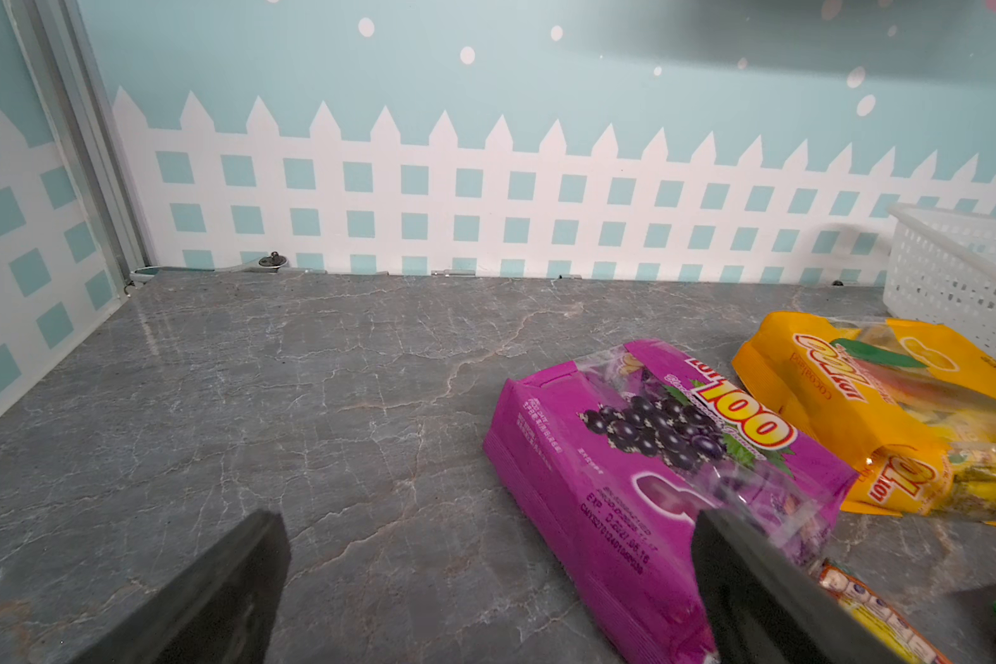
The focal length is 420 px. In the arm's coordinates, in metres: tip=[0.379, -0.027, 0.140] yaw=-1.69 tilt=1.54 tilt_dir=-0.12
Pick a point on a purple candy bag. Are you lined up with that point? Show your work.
Purple candy bag: pixel (626, 441)
Going straight down, the gripper lands: below the picture
Offset right in the picture ≈ 0.081 m
Offset up in the picture ≈ 0.103 m
Picture right, in the arm's axes = (cos(yaw), sin(yaw)) = (cos(-1.69), sin(-1.69)) = (-0.119, -0.993)
Picture up, in the arm's axes = (-sin(yaw), cos(yaw)) = (0.993, -0.119)
Move = offset right × picture right + offset up × picture up = 0.081 × (-0.119, -0.993) + 0.103 × (0.993, -0.119) = (0.093, -0.093) m
Goal = tip + move = (0.379, -0.027) + (0.093, -0.093) = (0.472, -0.120) m
Length of the move = √(0.093² + (-0.093)²) = 0.132 m
Lined up (within 0.02 m)? 0.132 ≥ 0.02, so no
